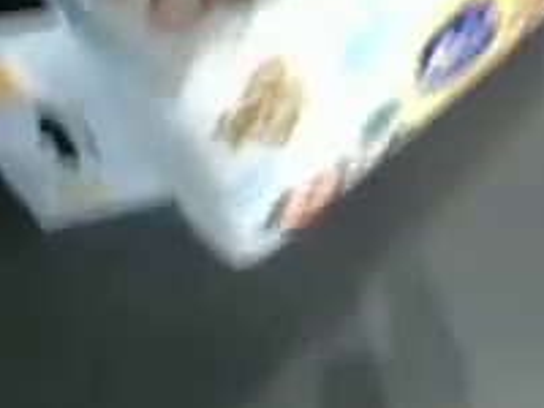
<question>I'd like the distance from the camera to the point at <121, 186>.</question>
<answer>27.2 cm</answer>
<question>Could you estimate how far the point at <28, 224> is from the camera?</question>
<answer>29.9 cm</answer>
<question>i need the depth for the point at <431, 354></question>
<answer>26.3 cm</answer>
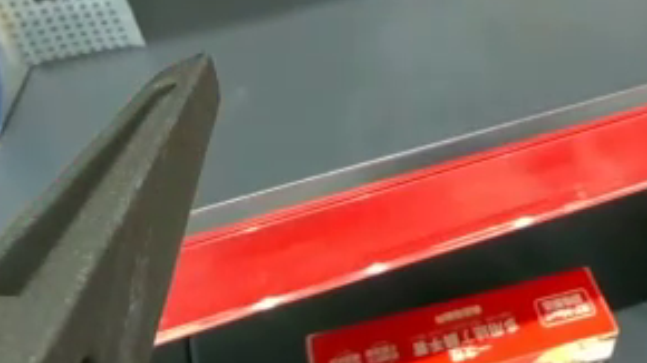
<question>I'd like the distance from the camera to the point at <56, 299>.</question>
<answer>8.5 cm</answer>
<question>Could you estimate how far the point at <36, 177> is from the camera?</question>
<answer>33.5 cm</answer>
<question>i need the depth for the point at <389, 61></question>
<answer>35.6 cm</answer>
